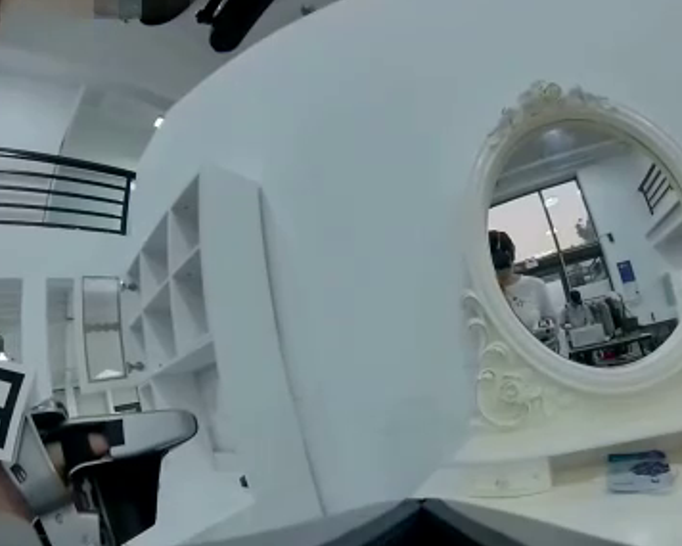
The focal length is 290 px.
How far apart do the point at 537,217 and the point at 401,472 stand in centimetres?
75.7

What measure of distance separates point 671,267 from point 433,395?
0.628 m

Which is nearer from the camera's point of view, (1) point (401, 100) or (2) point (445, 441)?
(2) point (445, 441)

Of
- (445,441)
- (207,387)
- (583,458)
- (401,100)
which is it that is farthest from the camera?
(207,387)

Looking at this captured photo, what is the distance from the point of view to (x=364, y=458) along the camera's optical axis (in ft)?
2.472

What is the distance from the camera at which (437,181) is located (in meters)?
0.740

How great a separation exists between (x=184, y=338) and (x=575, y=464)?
128.6cm

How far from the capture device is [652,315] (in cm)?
36.7

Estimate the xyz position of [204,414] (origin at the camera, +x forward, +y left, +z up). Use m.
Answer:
(1.355, 0.732, -0.670)

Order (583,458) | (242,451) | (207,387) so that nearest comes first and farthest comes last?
(583,458) → (242,451) → (207,387)

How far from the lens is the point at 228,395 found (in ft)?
2.690

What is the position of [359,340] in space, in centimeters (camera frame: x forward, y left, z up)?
(82.3, -4.8, -19.1)

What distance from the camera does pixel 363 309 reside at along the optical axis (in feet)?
2.721

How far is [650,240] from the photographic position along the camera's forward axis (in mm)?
400

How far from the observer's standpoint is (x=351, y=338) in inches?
33.21

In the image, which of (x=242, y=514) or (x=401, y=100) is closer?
(x=242, y=514)

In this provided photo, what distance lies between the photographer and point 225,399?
81.3 cm

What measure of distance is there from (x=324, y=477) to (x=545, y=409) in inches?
30.35

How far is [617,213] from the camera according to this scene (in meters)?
0.455

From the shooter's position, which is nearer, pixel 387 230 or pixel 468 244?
pixel 468 244

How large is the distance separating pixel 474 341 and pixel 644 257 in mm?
423

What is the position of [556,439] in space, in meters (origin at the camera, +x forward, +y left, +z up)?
(0.361, -0.379, -0.285)

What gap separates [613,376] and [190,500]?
1321 mm
